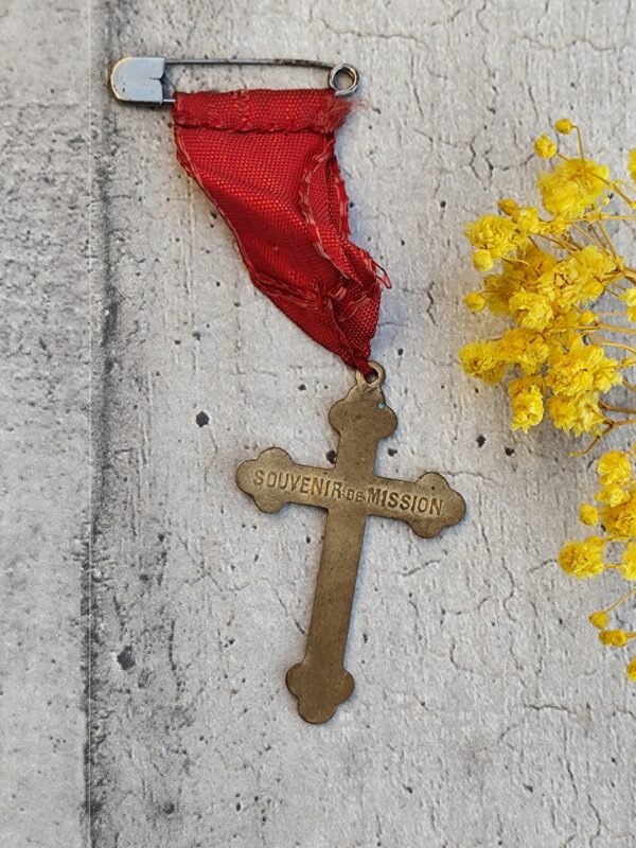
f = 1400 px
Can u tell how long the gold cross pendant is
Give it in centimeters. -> 4.2 centimeters
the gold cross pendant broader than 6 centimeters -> nope
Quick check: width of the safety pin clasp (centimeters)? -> 0.6 centimeters
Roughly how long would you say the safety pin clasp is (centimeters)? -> 2.8 centimeters
